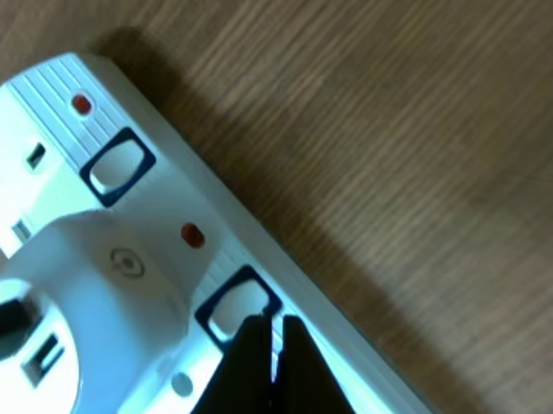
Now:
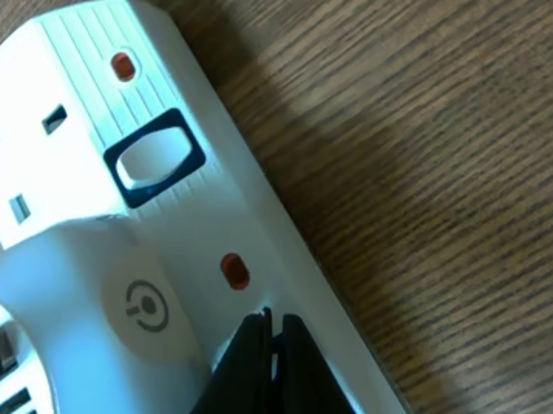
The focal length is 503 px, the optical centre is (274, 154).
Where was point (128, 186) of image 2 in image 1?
[102, 191]
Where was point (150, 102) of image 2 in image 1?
[107, 126]
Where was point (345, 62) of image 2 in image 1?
[247, 67]
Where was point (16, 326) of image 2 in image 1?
[37, 292]
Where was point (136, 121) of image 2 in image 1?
[99, 142]
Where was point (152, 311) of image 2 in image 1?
[131, 265]
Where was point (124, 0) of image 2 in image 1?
[73, 55]
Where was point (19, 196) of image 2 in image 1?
[19, 222]
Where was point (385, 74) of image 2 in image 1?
[277, 70]
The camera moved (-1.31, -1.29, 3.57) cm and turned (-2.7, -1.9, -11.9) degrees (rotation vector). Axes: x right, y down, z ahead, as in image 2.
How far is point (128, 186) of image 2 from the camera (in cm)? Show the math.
Match in image 1: (102, 191)
Lens distortion: small
Corrected for the turn = (102, 191) rotated by (2.7, 1.9, 11.9) degrees = (119, 133)
Shift in y = 133 - 186 = -53 px
Pixels from centre = 133 - 154 = -21 px
Depth = (focal length * move down - pixels from centre * move ahead) / shift = (503 * (-1.29) - (-21) * 3.57) / (-53) = (-648.87 - (-74.97)) / (-53) = -573.9 / (-53) = 10.8 cm
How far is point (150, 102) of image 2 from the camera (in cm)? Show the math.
Match in image 1: (107, 126)
Lens distortion: small
Corrected for the turn = (107, 126) rotated by (2.7, 1.9, 11.9) degrees = (136, 71)
Shift in y = 71 - 102 = -31 px
Pixels from centre = 71 - 154 = -83 px
Depth = (focal length * move down - pixels from centre * move ahead) / shift = (503 * (-1.29) - (-83) * 3.57) / (-31) = (-648.87 - (-296.31)) / (-31) = -352.56 / (-31) = 11.4 cm
